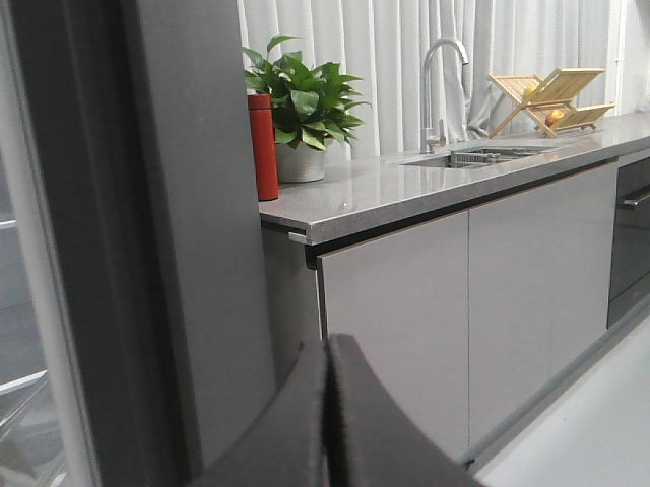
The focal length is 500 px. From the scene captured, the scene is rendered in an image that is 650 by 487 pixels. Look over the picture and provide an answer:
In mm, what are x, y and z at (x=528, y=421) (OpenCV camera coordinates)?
(751, 689, 1831)

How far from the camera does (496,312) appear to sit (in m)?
1.44

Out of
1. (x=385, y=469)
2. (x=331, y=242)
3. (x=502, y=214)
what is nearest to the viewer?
(x=385, y=469)

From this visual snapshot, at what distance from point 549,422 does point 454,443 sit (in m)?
0.61

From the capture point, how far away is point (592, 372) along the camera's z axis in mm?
2116

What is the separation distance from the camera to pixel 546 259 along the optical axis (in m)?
1.60

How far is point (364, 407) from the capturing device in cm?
8.2

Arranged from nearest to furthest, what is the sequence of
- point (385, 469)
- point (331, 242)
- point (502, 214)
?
point (385, 469) → point (331, 242) → point (502, 214)

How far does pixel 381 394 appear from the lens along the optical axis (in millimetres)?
87

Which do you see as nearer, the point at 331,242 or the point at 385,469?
the point at 385,469

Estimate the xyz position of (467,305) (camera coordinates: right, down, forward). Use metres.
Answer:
(0.386, 0.196, 1.328)

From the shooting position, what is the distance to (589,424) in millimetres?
1804

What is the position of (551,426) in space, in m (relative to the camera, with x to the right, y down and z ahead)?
(0.821, 0.696, 1.802)

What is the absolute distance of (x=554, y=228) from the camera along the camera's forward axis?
159.7 centimetres

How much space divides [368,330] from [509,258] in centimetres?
58.5

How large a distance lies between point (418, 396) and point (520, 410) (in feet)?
2.24

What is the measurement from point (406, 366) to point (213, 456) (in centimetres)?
83.1

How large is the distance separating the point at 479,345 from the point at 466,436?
0.903ft

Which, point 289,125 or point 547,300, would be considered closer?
point 289,125

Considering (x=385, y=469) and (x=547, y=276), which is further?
(x=547, y=276)

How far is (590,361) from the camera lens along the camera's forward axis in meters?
2.19

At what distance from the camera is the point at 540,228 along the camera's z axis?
153.5 centimetres

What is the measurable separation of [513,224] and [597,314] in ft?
2.91
